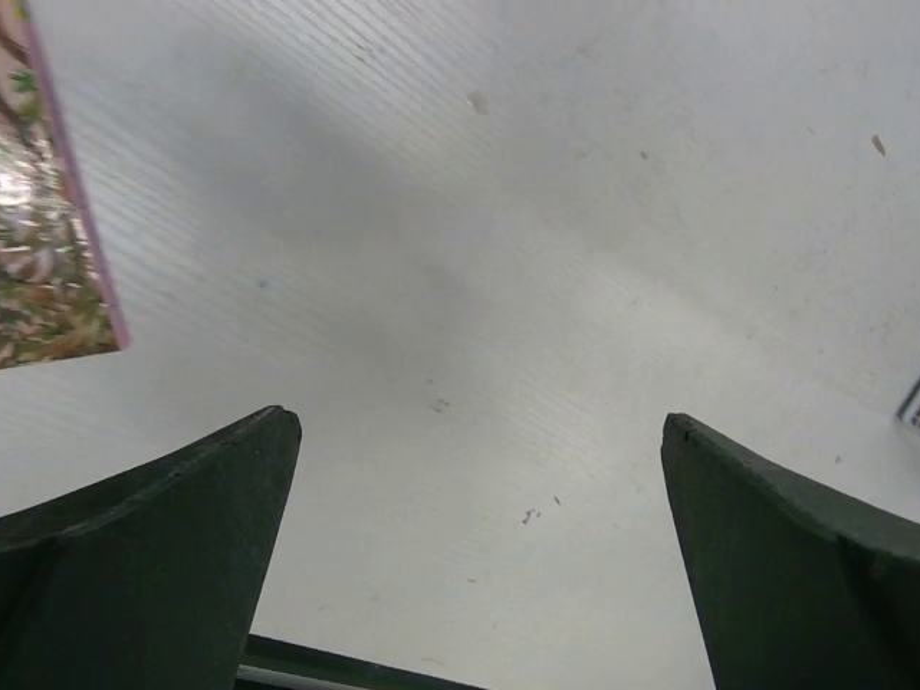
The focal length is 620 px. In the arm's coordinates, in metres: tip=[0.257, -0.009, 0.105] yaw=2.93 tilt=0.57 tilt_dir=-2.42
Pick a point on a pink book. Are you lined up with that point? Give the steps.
Pink book: at (5, 302)
Spot straight below the gripper: (392, 290)
Error right in the picture ≈ -0.120 m
Error up in the picture ≈ 0.011 m
Picture right, in the arm's axes = (cos(yaw), sin(yaw)) = (cos(2.93), sin(2.93)) = (-0.978, 0.210)
Picture up, in the arm's axes = (-sin(yaw), cos(yaw)) = (-0.210, -0.978)
Move = error right × picture right + error up × picture up = -0.120 × (-0.978, 0.210) + 0.011 × (-0.210, -0.978) = (0.115, -0.036) m
Goal = tip + move = (0.257, -0.009) + (0.115, -0.036) = (0.372, -0.045) m
Distance to move = √(0.115² + (-0.036)²) = 0.121 m
Lined up (within 0.02 m)? 0.121 ≥ 0.02, so no
